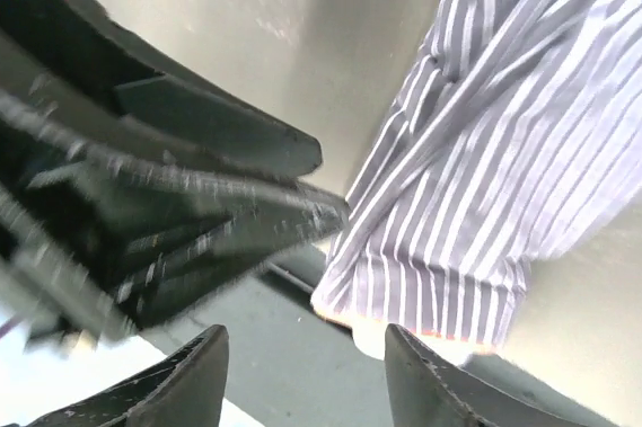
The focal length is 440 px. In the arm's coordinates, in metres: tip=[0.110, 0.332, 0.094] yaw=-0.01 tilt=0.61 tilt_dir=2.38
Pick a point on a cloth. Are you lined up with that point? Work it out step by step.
Cloth: at (531, 122)
Spot straight below the gripper: (358, 276)
Error right in the image ≈ 0.053 m
Error up in the image ≈ 0.067 m
Image right, in the arm's axes = (cos(yaw), sin(yaw)) = (cos(-0.01), sin(-0.01)) = (1.000, -0.010)
Image up, in the arm's axes = (-sin(yaw), cos(yaw)) = (0.010, 1.000)
Move = error right * image right + error up * image up = 0.053 * (1.000, -0.010) + 0.067 * (0.010, 1.000) = (0.054, 0.066) m
Target = tip + move = (0.110, 0.332) + (0.054, 0.066) = (0.164, 0.398) m
Length of the move = sqrt(0.054^2 + 0.066^2) = 0.085 m
Lined up (within 0.02 m)? 0.085 >= 0.02, so no
